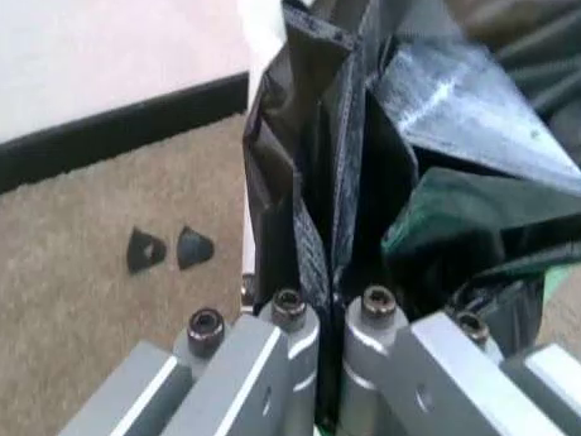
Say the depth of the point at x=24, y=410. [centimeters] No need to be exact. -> 34 centimeters
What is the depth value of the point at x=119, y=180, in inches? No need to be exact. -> 20 inches
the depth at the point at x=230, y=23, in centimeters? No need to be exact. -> 55 centimeters
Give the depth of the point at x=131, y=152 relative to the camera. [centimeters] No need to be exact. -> 53 centimeters
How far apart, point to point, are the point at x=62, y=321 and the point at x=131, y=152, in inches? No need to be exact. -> 8 inches
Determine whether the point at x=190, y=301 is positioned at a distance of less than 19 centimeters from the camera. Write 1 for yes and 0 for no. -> 0
